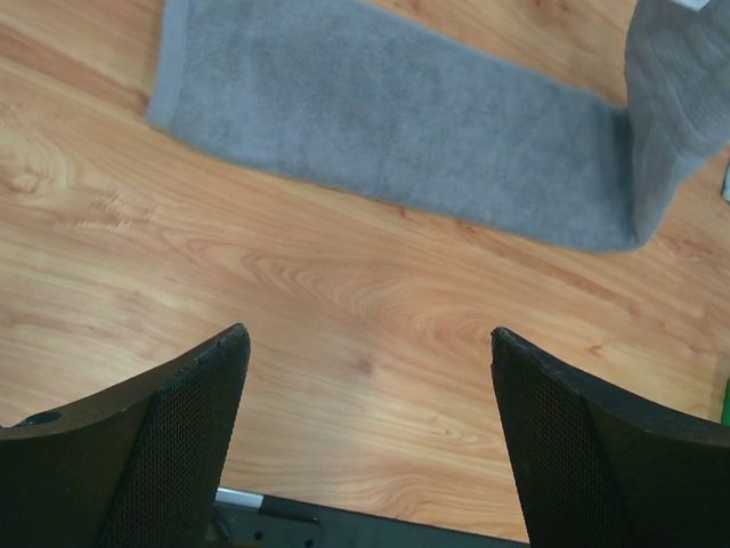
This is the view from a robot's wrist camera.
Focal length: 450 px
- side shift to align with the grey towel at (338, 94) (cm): left 3
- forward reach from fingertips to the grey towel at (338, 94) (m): 0.29
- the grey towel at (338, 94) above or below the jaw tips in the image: above
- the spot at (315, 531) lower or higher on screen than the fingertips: lower
